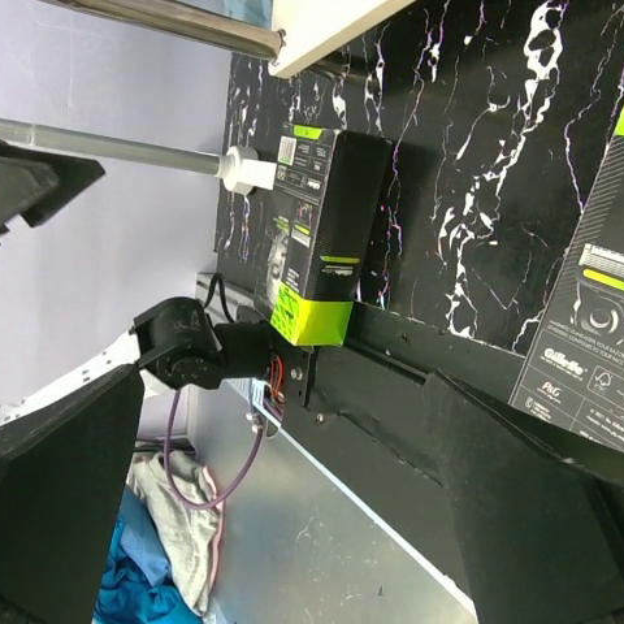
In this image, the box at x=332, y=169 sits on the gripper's right.
